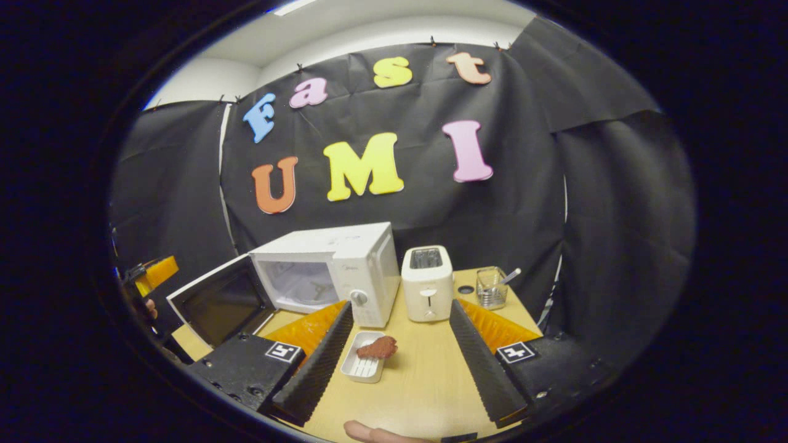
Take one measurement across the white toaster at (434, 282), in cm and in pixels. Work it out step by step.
Actual span: about 12.2 cm
Endpoints: (402, 285), (453, 281)
Span in the image = sqrt((453 - 402)^2 + (285 - 281)^2) = 51 px
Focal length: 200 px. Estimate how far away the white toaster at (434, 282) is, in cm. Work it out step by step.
Depth = focal length * actual span / span in the image = 200 * 12.2 / 51 = 47.8 cm
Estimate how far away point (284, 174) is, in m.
0.85
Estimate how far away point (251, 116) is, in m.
0.79
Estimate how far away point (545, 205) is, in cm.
72.4
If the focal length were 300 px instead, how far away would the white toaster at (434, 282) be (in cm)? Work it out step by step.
Depth = focal length * actual span / span in the image = 300 * 12.2 / 51 = 71.8 cm
